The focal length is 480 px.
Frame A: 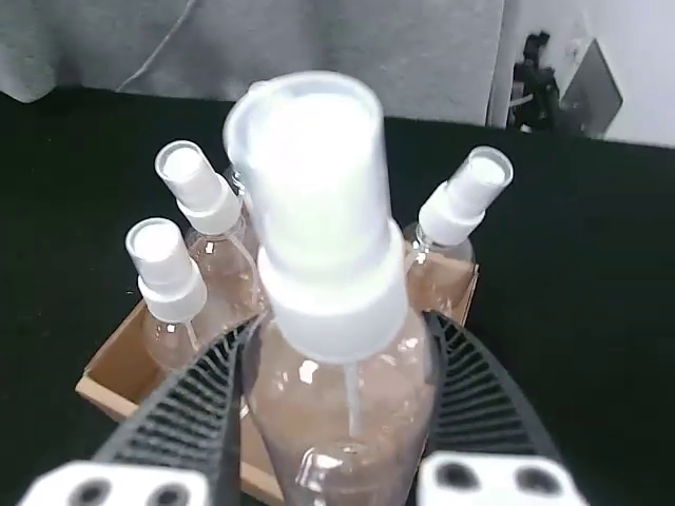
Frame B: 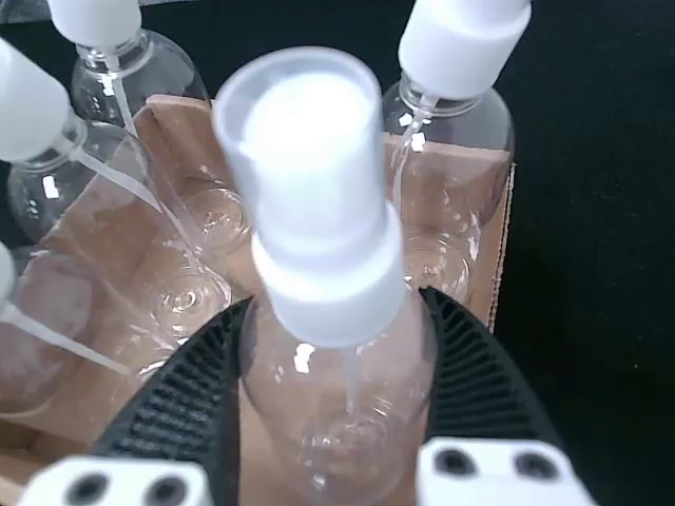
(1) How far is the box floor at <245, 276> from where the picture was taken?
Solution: 21.0cm.
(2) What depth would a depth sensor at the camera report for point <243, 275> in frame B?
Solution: 21.1cm.
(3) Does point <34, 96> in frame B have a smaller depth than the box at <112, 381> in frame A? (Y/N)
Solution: Y.
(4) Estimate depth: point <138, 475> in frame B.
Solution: 7.6cm.
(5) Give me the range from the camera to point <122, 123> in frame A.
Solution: 40.3cm.
